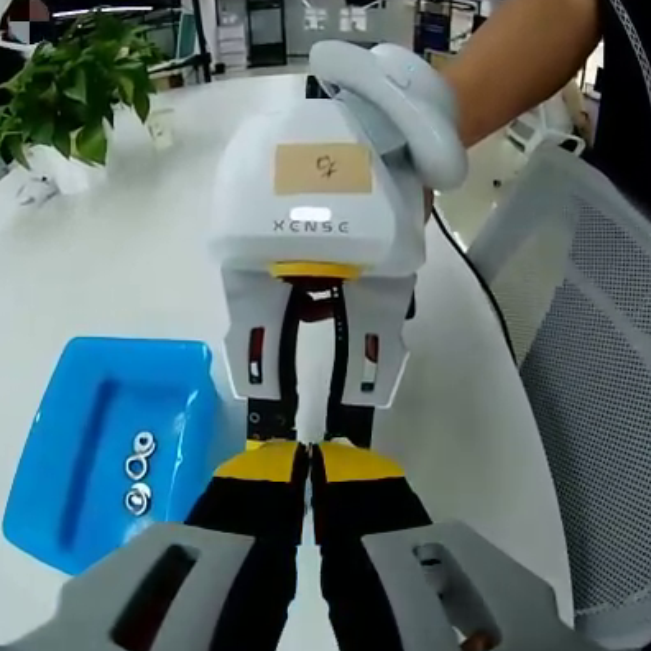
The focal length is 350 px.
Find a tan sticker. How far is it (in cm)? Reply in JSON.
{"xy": [326, 168], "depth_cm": 8.8}
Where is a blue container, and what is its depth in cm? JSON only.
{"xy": [114, 390], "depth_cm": 24.5}
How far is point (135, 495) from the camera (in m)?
0.181
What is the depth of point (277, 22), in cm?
483.2
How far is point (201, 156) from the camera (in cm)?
61.9
